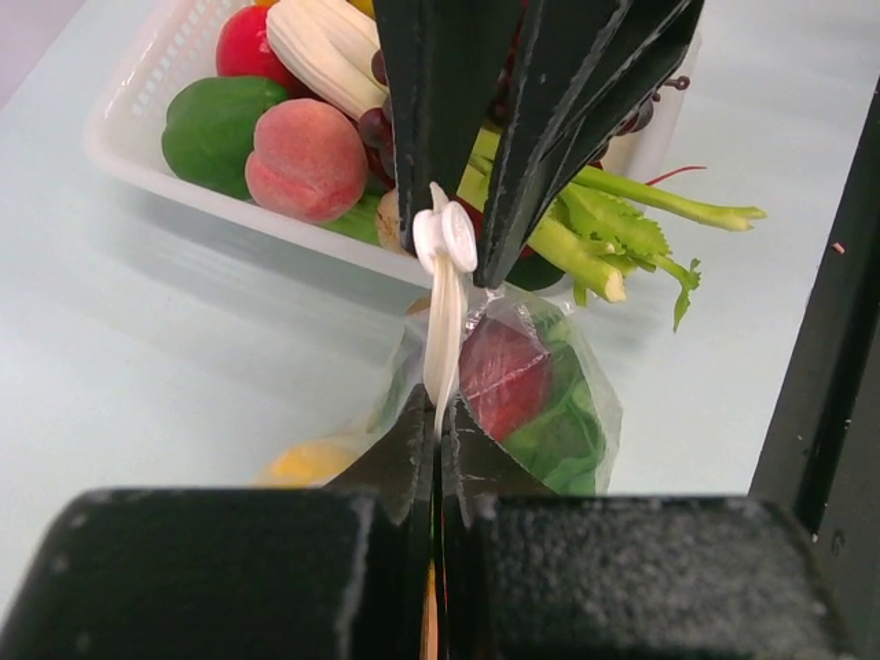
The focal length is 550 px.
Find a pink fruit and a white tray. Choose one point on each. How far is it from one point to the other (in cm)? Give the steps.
Pink fruit: pixel (307, 164), depth: about 31.0 cm
White tray: pixel (169, 55), depth: about 38.2 cm
Offset across the image: about 15.2 cm
Depth offset = 38.2 - 31.0 = 7.2 cm
Distance = sqrt(offset across the image^2 + depth offset^2) = sqrt(15.2^2 + 7.2^2) = 16.8 cm
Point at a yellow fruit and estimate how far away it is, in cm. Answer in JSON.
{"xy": [310, 464], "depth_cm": 21.4}
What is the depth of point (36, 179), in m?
0.48
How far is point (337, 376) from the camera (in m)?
0.39
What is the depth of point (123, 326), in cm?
42.2
